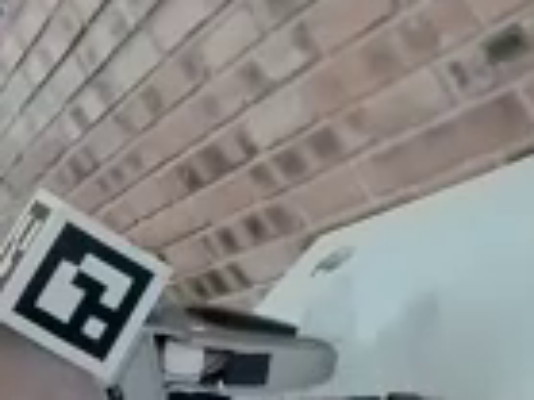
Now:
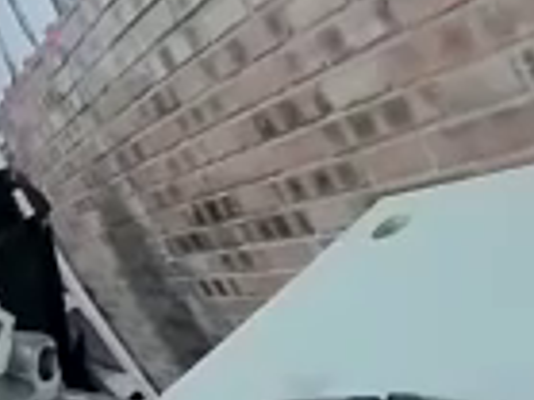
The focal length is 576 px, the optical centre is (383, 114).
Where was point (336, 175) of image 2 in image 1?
[268, 219]
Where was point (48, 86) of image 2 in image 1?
out of view
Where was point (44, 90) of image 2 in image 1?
out of view
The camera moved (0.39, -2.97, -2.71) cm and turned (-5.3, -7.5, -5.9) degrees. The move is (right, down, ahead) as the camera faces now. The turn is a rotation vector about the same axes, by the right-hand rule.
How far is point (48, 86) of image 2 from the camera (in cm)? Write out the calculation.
In image 1: out of view, so can't triangulate
Depth by eye ~ 144.5 cm
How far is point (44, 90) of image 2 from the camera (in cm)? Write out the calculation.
In image 1: out of view, so can't triangulate
Depth by eye ~ 147.7 cm
